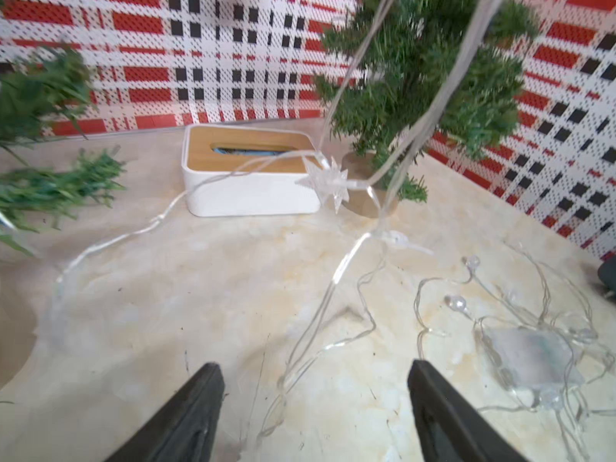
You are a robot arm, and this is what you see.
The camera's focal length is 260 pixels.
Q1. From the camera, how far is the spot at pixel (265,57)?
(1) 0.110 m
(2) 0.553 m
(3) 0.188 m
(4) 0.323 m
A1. (2) 0.553 m

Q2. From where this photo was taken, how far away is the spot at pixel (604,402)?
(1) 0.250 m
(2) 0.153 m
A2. (1) 0.250 m

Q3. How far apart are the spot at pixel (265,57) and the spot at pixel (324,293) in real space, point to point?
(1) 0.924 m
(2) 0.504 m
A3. (2) 0.504 m

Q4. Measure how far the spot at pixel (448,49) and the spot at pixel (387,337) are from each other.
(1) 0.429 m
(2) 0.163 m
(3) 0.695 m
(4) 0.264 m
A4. (4) 0.264 m

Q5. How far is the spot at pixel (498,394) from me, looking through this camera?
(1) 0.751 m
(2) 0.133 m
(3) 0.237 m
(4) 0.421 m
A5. (3) 0.237 m

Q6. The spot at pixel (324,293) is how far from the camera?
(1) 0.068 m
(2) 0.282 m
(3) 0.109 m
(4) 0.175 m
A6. (2) 0.282 m

